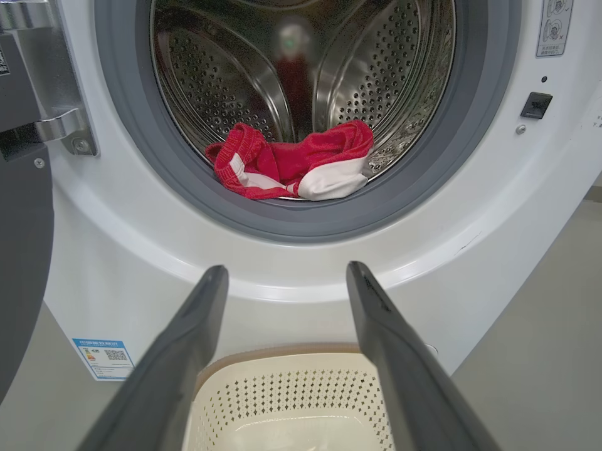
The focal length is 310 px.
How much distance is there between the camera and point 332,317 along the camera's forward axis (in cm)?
39.2

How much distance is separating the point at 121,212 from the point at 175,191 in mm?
59

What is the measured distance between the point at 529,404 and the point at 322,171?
1.711ft

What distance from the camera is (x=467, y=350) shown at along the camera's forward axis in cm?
46.3

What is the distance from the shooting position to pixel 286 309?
0.38m

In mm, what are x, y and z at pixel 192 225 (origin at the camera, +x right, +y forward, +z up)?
(-113, 312, 0)

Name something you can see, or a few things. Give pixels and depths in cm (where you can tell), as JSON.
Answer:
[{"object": "round washing machine door", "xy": [15, 207], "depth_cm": 19.0}, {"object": "perforated steel drum", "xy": [246, 74]}]

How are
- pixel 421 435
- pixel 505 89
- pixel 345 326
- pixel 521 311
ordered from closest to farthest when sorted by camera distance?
pixel 421 435, pixel 505 89, pixel 345 326, pixel 521 311

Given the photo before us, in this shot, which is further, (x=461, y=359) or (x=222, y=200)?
(x=461, y=359)

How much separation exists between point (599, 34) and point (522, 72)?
0.06 m

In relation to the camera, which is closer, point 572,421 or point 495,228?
point 495,228

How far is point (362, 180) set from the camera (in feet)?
1.19

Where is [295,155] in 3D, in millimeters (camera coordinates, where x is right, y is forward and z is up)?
(-8, 378, 86)

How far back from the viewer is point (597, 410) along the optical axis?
0.50 m

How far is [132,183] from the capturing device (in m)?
0.28

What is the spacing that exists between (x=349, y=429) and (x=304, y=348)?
5.96 inches

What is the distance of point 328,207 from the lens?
344 mm

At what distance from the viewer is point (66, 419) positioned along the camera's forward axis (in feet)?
1.37
